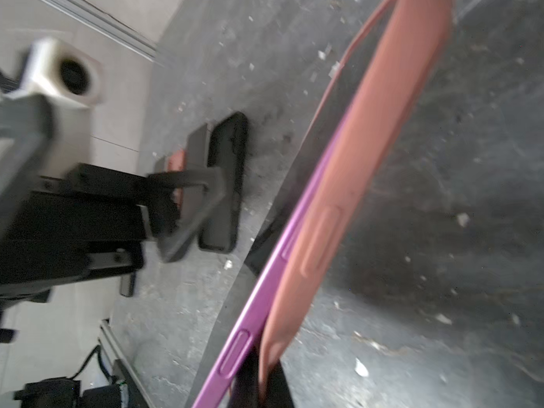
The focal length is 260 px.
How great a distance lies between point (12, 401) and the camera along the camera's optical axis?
1.018 feet

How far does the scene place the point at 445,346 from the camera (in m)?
0.129

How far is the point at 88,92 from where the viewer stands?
0.173 meters

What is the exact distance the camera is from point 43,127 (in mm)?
84

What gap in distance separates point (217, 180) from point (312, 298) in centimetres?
12.2

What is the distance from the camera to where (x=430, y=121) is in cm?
15.6

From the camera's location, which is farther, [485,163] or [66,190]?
[66,190]

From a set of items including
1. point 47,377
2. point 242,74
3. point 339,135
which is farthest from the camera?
point 47,377

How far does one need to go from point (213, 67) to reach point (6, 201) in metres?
0.368

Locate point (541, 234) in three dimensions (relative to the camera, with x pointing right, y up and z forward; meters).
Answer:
(0.112, -0.012, 0.114)

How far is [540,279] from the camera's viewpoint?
0.112 meters

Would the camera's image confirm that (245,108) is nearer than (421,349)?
No

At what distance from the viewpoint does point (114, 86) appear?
718 mm

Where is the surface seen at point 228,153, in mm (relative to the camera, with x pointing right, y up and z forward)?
(-53, 55, 311)

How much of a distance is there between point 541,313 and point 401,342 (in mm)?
59

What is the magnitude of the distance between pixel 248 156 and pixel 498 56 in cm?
20.3

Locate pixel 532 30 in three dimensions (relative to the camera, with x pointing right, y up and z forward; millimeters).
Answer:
(120, 75, 131)

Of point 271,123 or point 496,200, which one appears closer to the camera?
point 496,200

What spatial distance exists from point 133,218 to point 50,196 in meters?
0.051

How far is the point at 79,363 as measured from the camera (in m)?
0.624

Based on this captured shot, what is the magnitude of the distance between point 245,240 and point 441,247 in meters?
0.170

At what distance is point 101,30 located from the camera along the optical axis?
69.5 centimetres

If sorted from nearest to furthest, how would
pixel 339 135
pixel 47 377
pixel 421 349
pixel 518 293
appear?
pixel 339 135 → pixel 518 293 → pixel 421 349 → pixel 47 377
